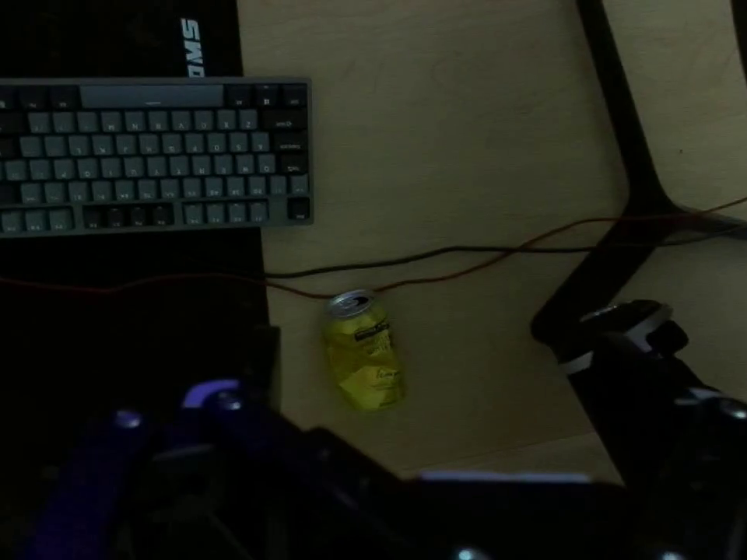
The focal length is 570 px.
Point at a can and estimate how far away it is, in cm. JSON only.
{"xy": [366, 355], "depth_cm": 57.0}
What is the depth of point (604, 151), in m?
0.604
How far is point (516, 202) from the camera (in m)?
0.600
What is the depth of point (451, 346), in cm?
64.4
